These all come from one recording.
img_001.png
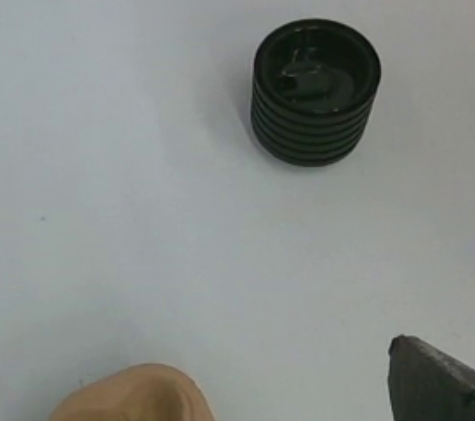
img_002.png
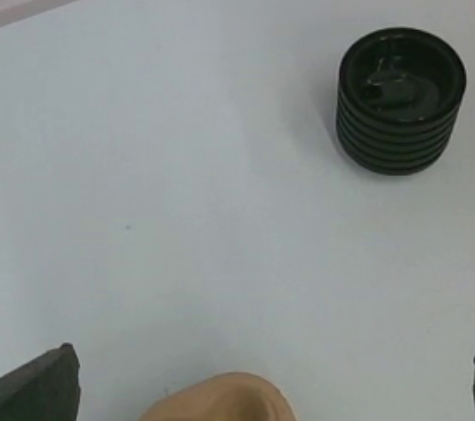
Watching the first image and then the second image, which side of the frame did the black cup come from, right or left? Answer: Left
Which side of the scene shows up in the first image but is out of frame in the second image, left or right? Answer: Right
